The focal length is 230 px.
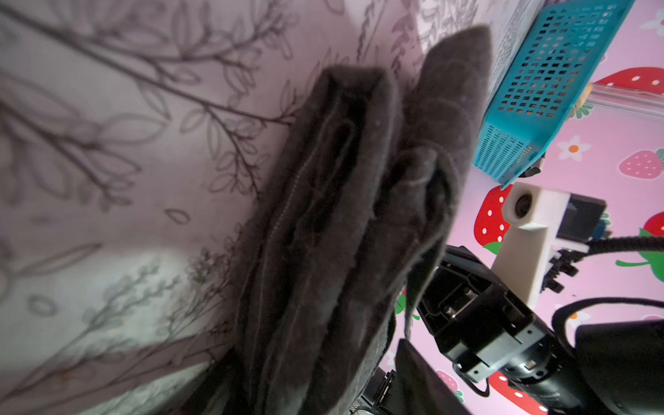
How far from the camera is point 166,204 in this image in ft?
0.136

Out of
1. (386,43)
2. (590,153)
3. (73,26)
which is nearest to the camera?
(73,26)

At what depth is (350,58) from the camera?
0.209 ft

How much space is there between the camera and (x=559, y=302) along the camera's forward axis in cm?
60.0

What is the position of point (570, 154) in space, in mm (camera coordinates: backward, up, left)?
(-621, 125, -601)

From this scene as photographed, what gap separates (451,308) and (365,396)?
393 mm

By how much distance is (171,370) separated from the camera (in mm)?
59

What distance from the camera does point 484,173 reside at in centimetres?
67.3

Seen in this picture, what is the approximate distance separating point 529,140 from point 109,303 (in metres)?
0.545

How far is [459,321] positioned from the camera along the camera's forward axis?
0.542 feet

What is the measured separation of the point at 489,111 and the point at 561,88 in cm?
9.2

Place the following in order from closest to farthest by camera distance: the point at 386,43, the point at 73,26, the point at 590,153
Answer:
the point at 73,26
the point at 386,43
the point at 590,153

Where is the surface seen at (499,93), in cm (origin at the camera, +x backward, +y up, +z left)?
(-43.9, 19.1, -29.8)

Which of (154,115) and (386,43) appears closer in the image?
(154,115)

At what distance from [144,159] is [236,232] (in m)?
0.025

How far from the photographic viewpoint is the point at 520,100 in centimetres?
41.4

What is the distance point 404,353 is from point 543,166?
0.785 metres

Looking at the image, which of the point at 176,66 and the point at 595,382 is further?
the point at 595,382

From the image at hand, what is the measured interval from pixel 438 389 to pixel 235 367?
0.064 m

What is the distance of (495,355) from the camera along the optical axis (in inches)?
6.04

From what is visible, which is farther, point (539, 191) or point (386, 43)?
point (539, 191)

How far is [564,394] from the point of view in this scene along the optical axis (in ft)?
0.571

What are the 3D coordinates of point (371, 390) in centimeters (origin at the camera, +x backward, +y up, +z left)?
(-45.3, -34.0, -7.7)
